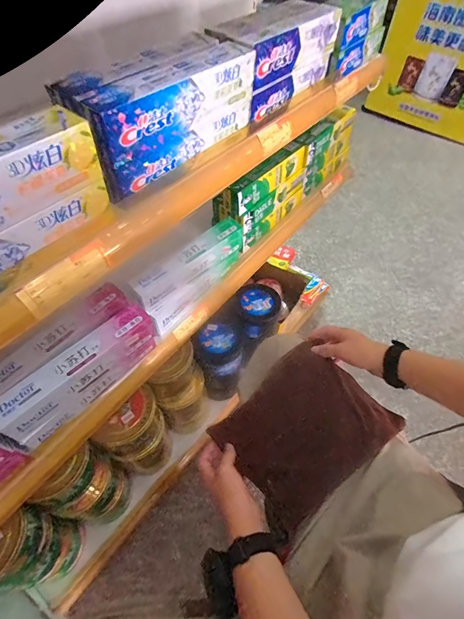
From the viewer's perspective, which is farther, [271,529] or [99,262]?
[271,529]

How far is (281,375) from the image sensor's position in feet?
1.81

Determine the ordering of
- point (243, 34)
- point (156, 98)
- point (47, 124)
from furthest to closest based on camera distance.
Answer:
point (243, 34)
point (156, 98)
point (47, 124)

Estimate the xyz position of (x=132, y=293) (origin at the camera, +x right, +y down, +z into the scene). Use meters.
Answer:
(-0.159, -0.026, 0.532)

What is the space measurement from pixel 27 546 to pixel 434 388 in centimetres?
69.6

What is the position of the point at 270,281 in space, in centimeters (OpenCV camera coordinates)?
(13.8, -9.9, 119.9)

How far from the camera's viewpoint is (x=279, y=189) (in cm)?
71.7

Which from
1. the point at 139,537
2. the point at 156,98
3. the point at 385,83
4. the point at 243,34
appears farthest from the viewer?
the point at 385,83

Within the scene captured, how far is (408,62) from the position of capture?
208.5 centimetres

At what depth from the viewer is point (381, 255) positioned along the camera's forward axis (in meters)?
1.59

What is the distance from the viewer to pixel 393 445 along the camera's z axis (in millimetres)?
477

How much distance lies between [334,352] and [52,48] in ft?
2.24

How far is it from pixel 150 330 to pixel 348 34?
2.023 feet

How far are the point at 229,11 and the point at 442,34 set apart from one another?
1852 mm

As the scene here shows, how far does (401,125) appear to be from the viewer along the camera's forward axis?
2.39 meters

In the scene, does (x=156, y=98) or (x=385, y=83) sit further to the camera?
(x=385, y=83)

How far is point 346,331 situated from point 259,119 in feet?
1.19

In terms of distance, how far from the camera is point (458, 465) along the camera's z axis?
3.328ft

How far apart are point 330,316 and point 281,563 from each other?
104.0 centimetres

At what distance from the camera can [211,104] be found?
1.328 ft

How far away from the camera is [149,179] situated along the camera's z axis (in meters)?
0.39

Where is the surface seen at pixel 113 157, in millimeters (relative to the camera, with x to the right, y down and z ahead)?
(-122, -156, 343)

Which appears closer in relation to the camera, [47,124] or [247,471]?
[47,124]
